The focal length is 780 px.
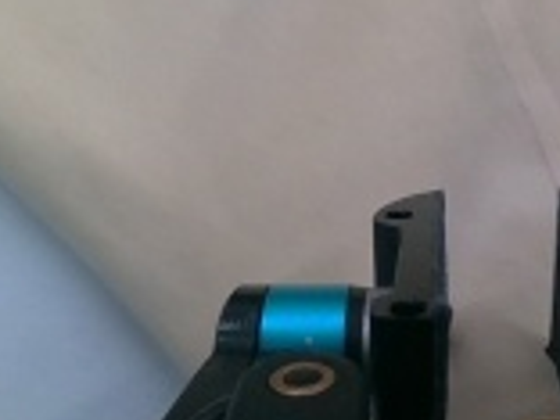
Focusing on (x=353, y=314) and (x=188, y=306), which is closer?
(x=353, y=314)

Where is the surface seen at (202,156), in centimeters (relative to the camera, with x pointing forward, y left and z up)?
(14.3, 1.3, 0.9)

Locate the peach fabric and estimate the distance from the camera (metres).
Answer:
[174, 91], 0.154 metres

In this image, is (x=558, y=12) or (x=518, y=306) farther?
(x=558, y=12)

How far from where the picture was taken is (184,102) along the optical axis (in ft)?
0.499

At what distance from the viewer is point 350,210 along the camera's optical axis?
0.132 meters

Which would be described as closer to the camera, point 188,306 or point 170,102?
point 188,306

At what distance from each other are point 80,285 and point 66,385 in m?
0.018

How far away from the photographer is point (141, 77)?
0.513ft

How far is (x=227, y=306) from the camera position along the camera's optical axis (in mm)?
90

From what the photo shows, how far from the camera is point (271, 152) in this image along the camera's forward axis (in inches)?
5.68

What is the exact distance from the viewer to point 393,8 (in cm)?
15.6

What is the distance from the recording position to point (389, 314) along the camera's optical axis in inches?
3.10

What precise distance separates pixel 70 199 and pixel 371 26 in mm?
65

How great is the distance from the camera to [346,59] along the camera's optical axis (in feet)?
0.504

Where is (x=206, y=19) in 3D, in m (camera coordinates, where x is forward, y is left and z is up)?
(0.161, 0.013, 0.037)

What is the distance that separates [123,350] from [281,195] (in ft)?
0.131

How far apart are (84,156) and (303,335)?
0.242 ft
